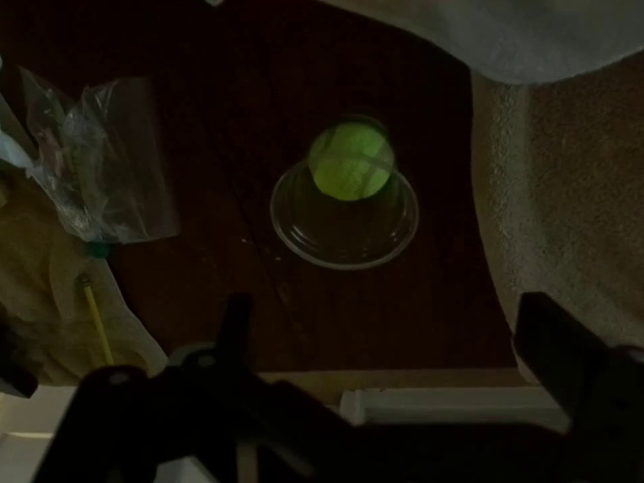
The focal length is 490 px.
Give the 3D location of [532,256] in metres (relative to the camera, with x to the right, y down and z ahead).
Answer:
(0.181, 0.013, 0.434)

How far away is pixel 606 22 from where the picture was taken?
10.76 inches

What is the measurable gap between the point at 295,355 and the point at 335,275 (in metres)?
0.160

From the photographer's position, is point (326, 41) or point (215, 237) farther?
point (215, 237)

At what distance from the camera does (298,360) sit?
2.053ft

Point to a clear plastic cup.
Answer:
(343,257)

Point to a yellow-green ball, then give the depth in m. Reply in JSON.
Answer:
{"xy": [352, 163], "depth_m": 0.339}

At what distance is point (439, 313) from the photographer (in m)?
0.525

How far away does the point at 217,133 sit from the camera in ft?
1.347

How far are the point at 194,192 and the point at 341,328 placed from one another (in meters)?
0.233

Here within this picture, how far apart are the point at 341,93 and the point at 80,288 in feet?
1.239

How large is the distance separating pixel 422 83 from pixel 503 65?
0.063 meters

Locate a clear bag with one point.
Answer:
[115,161]

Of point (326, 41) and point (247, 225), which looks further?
point (247, 225)

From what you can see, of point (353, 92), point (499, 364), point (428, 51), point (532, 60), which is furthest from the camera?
point (499, 364)

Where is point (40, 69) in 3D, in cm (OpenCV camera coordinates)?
(-22.6, -13.8, 38.5)

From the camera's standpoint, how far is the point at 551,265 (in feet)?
1.452

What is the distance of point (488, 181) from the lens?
381mm

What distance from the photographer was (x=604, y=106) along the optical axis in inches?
13.88

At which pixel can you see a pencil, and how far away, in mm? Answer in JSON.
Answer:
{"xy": [97, 322], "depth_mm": 584}

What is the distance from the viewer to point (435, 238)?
45.8 cm
